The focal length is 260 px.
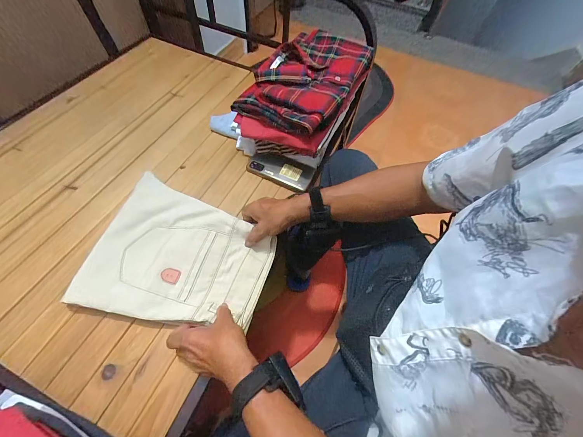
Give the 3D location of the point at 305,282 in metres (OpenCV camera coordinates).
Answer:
(0.045, 0.213, 0.850)

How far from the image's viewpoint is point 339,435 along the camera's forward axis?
36.2 centimetres

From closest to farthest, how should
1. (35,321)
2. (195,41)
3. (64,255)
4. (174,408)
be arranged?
(174,408) → (35,321) → (64,255) → (195,41)

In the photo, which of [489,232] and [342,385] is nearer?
[489,232]

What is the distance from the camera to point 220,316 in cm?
40.2

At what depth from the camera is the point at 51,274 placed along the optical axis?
48.8cm

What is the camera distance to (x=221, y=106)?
0.80 metres

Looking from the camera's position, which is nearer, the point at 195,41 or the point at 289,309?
the point at 289,309

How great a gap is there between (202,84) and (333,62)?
46.2cm

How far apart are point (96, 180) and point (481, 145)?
2.428 feet

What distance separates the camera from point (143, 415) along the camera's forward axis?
1.242ft

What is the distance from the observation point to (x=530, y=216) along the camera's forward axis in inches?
7.83

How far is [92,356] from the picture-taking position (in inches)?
16.37

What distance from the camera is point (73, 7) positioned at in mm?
692

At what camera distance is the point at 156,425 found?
14.63 inches

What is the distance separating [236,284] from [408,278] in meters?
0.29

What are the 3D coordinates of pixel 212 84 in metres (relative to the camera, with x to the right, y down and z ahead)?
(-0.263, -0.449, 0.853)

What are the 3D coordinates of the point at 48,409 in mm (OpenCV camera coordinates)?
(-336, 264, 353)

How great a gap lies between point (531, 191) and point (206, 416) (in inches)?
19.04

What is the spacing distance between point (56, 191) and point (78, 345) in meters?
0.35

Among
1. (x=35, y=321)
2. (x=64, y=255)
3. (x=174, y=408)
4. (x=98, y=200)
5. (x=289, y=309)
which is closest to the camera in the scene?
(x=174, y=408)

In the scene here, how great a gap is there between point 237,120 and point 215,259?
0.33 m

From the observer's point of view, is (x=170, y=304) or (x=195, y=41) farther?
(x=195, y=41)
